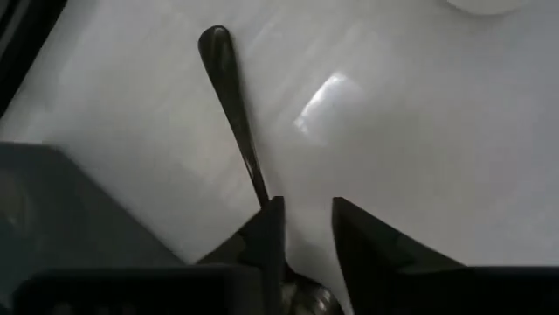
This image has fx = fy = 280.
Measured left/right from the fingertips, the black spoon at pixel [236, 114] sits 3.6 centimeters to the left.
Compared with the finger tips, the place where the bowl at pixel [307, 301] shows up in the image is lower.
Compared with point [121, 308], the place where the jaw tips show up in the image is higher.
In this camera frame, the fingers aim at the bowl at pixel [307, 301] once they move down.
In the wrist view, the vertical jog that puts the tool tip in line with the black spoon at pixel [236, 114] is 2.5 centimeters up.
